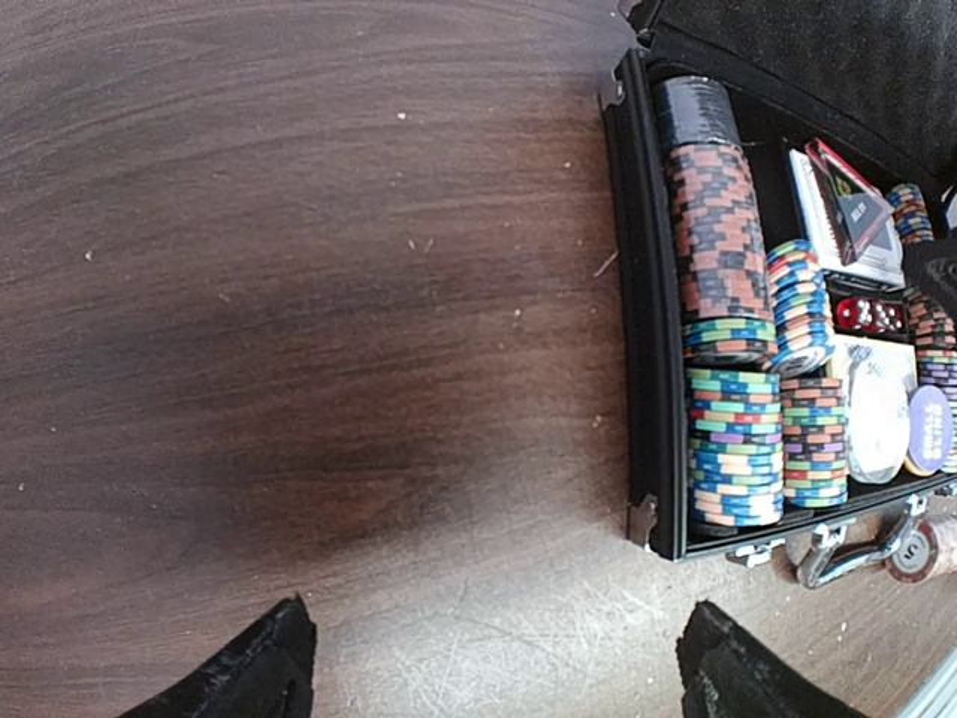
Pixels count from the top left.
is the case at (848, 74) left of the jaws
No.
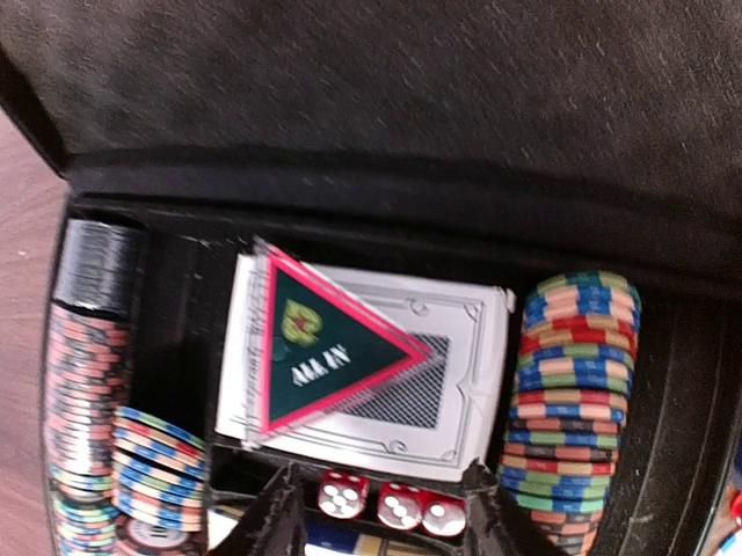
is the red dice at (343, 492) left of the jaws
Yes.
